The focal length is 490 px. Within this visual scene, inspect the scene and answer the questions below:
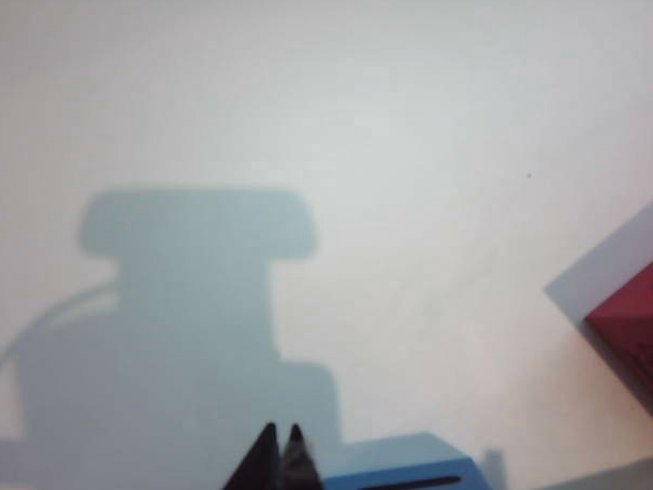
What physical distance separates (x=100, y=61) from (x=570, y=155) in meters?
0.181

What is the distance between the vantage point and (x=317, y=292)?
0.567 feet

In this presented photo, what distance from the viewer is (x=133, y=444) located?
0.173 metres

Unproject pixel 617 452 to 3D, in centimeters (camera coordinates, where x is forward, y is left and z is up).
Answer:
(15.5, -9.3, -6.6)

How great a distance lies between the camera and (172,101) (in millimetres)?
189

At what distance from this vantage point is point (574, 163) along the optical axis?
0.168 m

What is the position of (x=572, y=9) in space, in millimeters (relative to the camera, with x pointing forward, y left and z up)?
(175, -88, 84)

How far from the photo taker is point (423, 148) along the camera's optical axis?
17.5 centimetres

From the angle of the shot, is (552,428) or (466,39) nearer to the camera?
(552,428)

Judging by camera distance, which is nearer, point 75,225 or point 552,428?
point 552,428

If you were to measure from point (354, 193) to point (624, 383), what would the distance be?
0.108m

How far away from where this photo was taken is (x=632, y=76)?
170mm

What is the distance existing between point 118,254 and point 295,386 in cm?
8.2

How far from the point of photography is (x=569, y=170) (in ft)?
0.552

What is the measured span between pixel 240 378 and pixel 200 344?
1.9 centimetres

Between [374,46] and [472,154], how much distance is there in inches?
2.14

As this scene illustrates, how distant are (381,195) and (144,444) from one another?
12.2 centimetres

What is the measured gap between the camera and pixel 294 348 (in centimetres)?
17.1

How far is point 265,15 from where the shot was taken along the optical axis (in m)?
0.189

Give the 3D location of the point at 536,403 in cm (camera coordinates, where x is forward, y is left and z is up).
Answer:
(16.0, -6.9, -5.2)

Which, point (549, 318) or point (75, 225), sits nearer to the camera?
point (549, 318)
